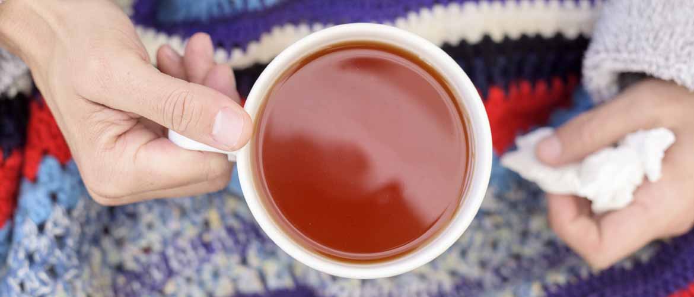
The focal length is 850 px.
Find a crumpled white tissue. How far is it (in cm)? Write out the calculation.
Location: (597, 167)
Endpoints: (502, 165), (661, 165)
Span in the image = 661 - 502 = 159 px
Physical span ≈ 6.8 cm
Depth = focal length × physical span / span in the image = 850 × 6.8 / 159 = 36.4 cm
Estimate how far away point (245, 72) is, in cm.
41.2
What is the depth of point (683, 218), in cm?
38.1
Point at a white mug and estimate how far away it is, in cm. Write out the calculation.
Location: (462, 101)
Endpoints: (171, 141), (490, 146)
Span in the image = √((490 - 171)² + (146 - 141)²) = 319 px
Physical span ≈ 12.1 cm
Depth = focal length × physical span / span in the image = 850 × 12.1 / 319 = 32.2 cm
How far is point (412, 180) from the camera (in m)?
0.329
